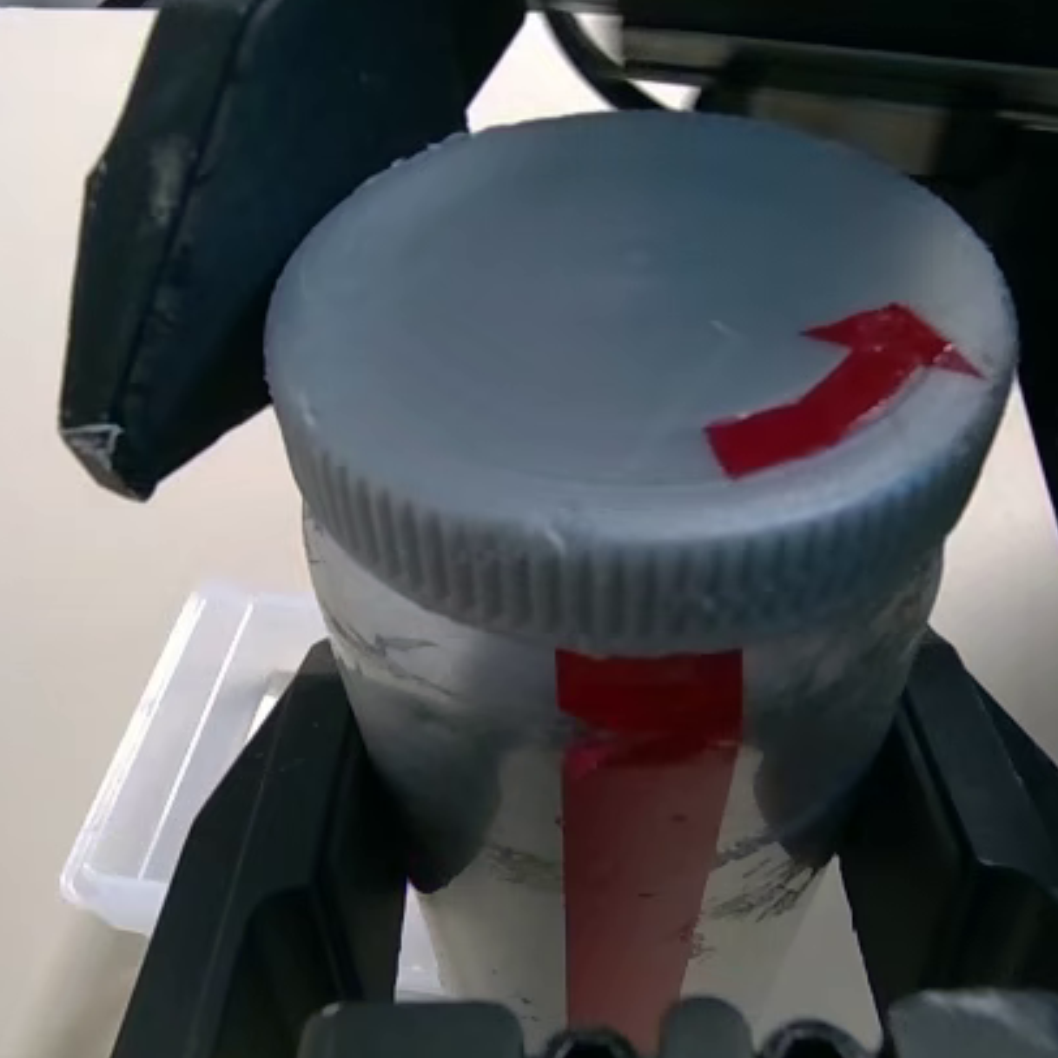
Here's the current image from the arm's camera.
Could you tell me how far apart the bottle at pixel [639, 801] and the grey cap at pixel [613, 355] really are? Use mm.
34mm or so.
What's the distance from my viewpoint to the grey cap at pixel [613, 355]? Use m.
I'd estimate 0.071m.
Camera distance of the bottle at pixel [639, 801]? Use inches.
Estimated at 3.2in.
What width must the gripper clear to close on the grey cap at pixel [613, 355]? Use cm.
Approximately 5.0cm.
